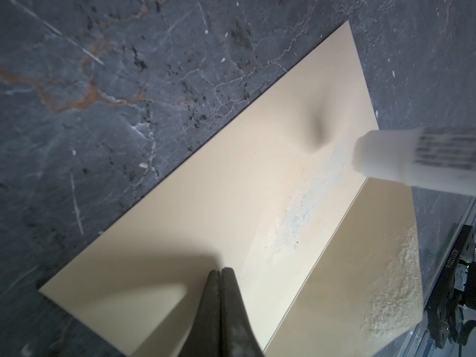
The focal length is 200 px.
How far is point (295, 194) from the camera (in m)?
0.12
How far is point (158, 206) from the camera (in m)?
0.08
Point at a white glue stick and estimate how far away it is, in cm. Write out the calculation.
Pixel: (454, 160)
Edge pixels: (429, 128), (429, 188)
Size in pixels = 188 − 128 = 60 px
Real size ≈ 2.4 cm
Depth = focal length × real size ÷ size in pixels = 200 × 2.4 ÷ 60 = 8.0 cm
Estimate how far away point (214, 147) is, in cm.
9.5
